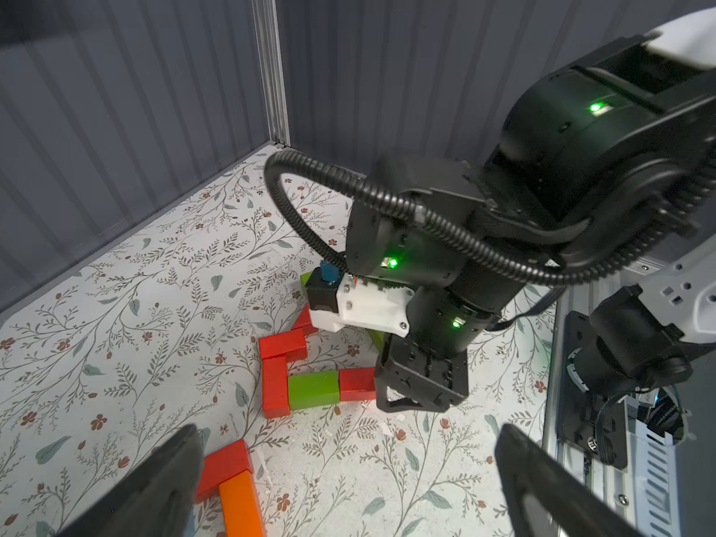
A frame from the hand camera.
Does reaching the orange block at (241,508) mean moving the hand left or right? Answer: left
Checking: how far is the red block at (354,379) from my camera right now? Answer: 37.0 cm
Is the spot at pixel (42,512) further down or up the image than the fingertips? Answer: down
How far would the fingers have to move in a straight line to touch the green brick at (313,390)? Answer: 28.0 cm
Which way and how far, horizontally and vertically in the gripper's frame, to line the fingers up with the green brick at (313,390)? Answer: left by 4.0 cm, then down by 19.5 cm
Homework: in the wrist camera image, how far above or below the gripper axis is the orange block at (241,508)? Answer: down by 22.9 cm
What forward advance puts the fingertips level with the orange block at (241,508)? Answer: 9.5 cm
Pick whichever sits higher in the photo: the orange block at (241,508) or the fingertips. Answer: the fingertips
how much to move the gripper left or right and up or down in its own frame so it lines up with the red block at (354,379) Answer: right by 0.9 cm, then down by 19.3 cm
